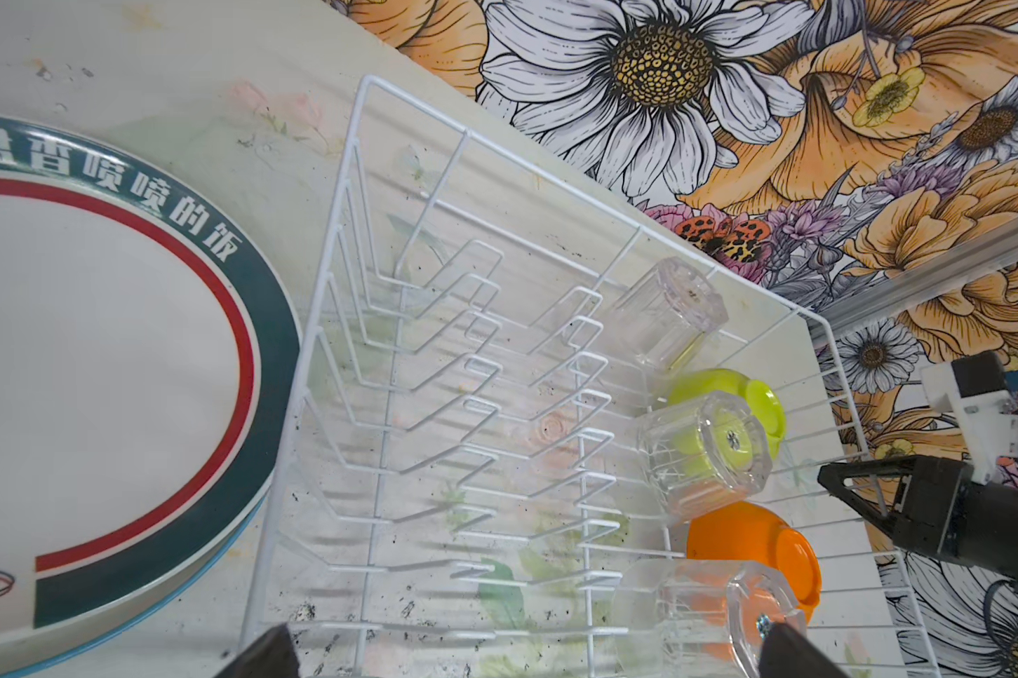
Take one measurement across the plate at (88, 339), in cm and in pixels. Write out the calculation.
Physical size ≈ 20.5 cm
Opposite edges: (86, 139), (86, 643)
Apparent size = 643 - 139 = 504 px
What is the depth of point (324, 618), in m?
0.253
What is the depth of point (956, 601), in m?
0.639
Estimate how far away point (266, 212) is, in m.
0.313
